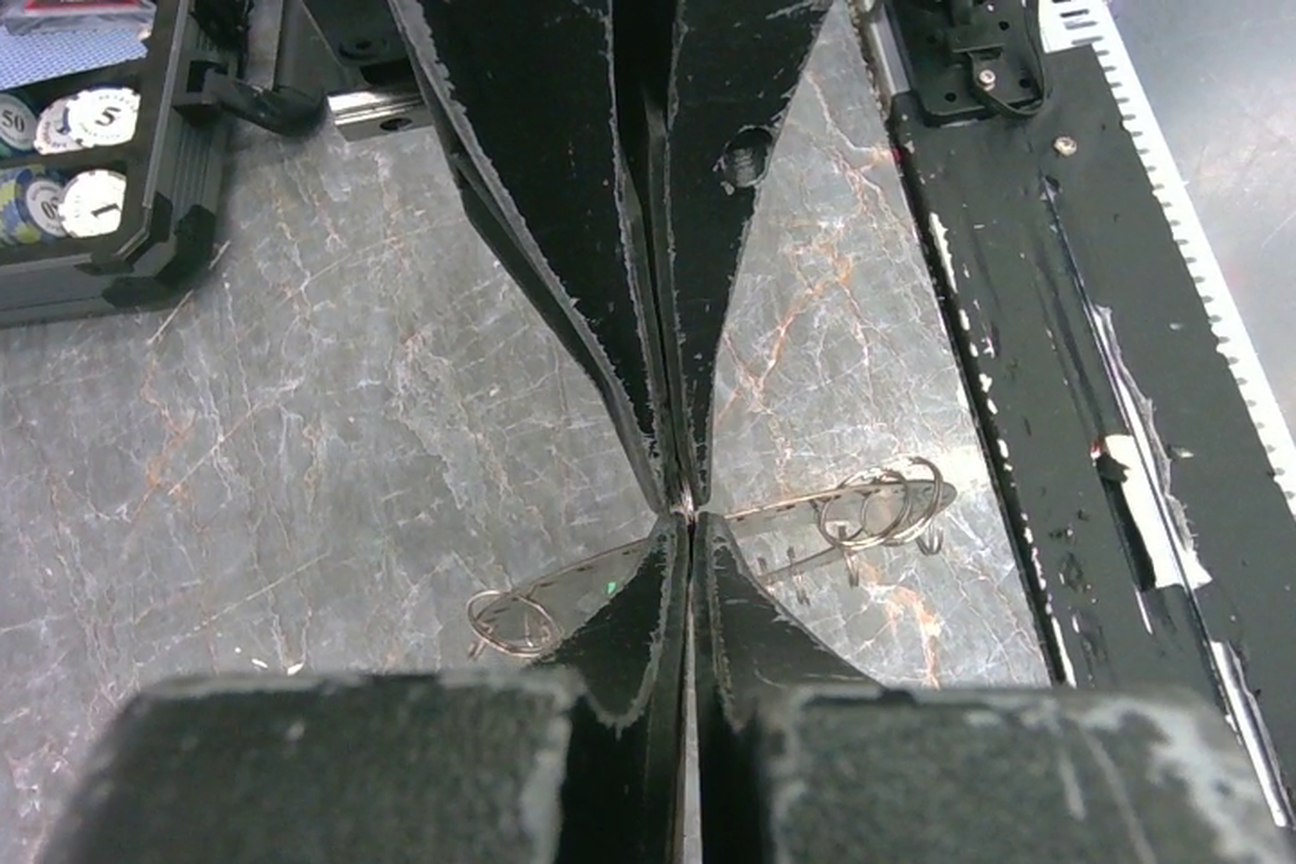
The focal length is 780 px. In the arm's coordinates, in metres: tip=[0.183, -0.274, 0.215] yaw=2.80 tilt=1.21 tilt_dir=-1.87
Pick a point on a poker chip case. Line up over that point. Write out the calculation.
Poker chip case: pixel (67, 278)
Going straight down, the gripper lands at: (752, 626)
Offset right in the picture ≈ -0.323 m
Offset up in the picture ≈ 0.166 m
Picture right, in the arm's axes = (cos(yaw), sin(yaw)) = (cos(2.80), sin(2.80)) = (-0.942, 0.335)
Picture up, in the arm's axes = (-sin(yaw), cos(yaw)) = (-0.335, -0.942)
Move = offset right · picture right + offset up · picture up = -0.323 · (-0.942, 0.335) + 0.166 · (-0.335, -0.942) = (0.249, -0.265) m
New position = tip + move = (0.183, -0.274) + (0.249, -0.265) = (0.432, -0.539) m
Distance to move = √(0.249² + (-0.265)²) = 0.364 m
Lined up before the move (within 0.02 m)? 0.364 ≥ 0.02, so no
